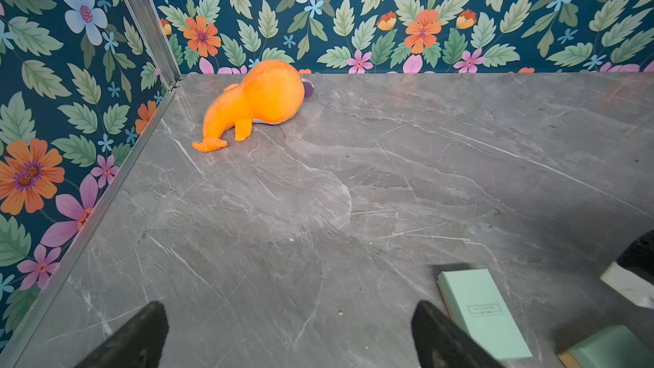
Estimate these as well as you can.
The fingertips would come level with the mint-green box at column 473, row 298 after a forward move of twelve centimetres.
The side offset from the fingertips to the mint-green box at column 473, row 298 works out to nineteen centimetres to the right.
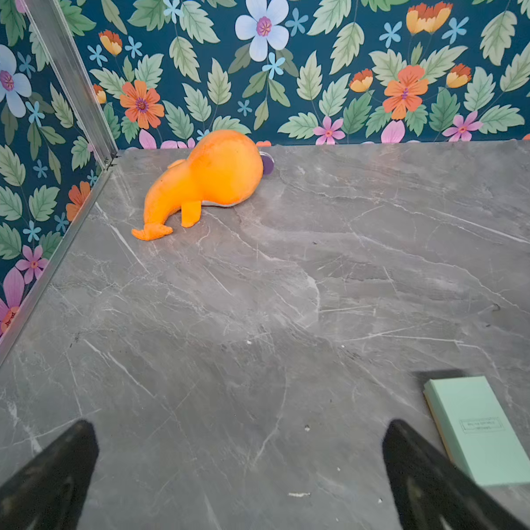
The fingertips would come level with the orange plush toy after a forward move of thirty-eight centimetres.
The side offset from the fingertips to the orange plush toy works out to four centimetres to the left.
